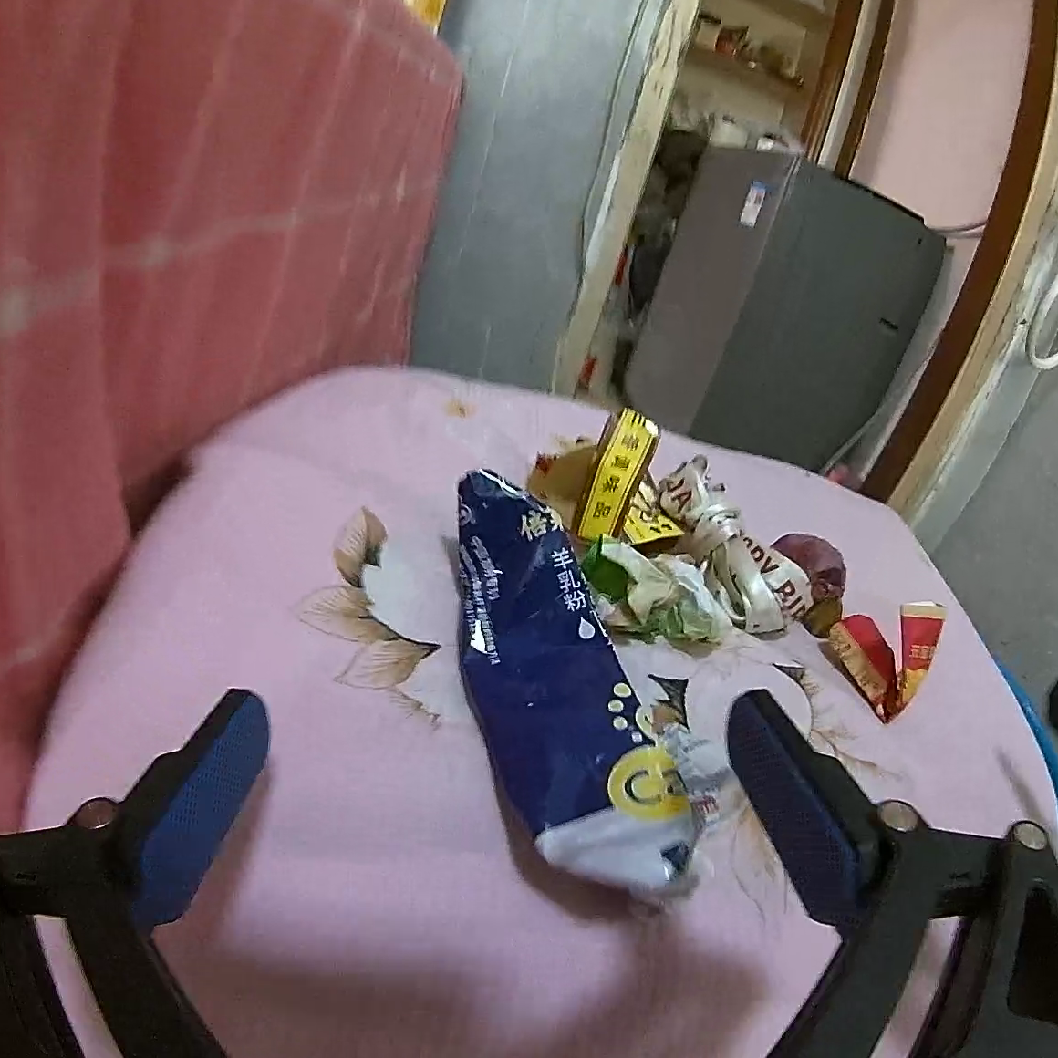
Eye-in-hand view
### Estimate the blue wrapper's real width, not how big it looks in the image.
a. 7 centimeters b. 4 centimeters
b. 4 centimeters

